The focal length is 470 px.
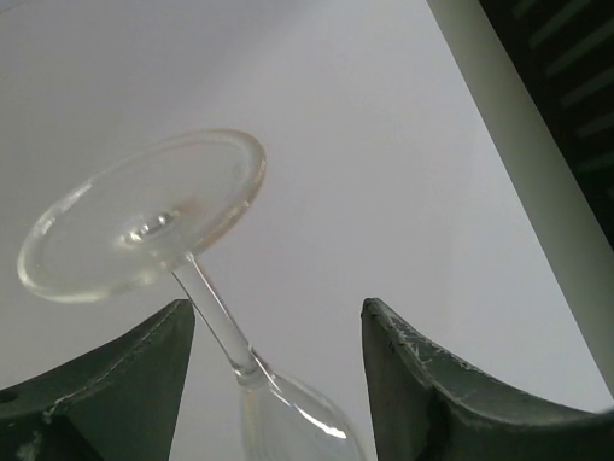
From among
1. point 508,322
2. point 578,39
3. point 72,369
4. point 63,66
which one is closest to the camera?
point 72,369

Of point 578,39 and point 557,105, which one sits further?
point 557,105

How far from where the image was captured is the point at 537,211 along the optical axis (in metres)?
2.073

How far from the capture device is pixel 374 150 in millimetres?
658

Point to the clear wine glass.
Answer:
[146,221]

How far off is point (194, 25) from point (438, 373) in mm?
666

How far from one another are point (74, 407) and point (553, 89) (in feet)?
7.660

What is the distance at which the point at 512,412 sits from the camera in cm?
6.4

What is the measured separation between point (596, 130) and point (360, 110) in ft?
5.691

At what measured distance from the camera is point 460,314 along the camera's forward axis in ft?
2.204

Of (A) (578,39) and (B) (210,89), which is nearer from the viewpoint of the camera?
(B) (210,89)

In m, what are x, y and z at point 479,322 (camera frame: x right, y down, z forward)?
(0.249, 0.133, 0.677)

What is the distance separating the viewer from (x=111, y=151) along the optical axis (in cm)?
62.1

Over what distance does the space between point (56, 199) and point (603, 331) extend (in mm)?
2274

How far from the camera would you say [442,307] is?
2.190 feet

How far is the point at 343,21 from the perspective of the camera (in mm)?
659

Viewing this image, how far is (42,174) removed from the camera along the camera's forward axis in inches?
23.99

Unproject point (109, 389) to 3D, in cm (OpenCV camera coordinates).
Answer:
(-3.5, 2.8, 8.2)
